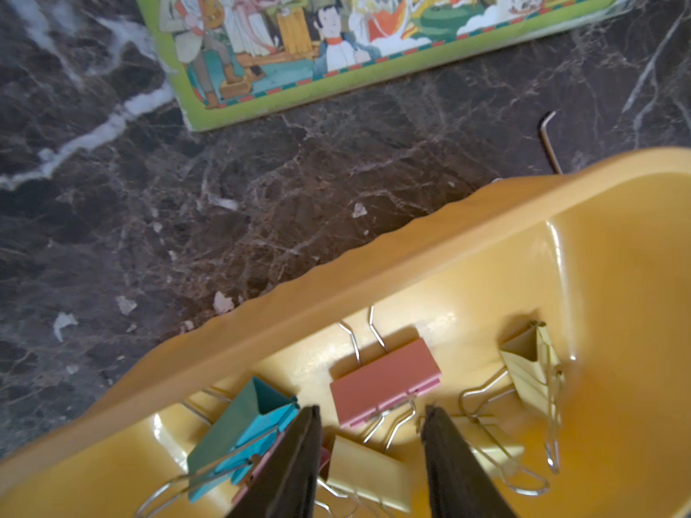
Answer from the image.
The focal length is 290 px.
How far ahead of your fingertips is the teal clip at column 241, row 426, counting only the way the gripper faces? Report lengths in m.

0.017m forward.

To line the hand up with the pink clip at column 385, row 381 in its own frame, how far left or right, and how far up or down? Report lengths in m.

You'd move 0.006m right and 0.023m down.

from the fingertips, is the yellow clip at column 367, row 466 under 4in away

yes

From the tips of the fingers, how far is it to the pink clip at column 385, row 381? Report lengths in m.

0.043m in a straight line.

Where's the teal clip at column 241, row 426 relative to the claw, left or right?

Left, judging by the image.

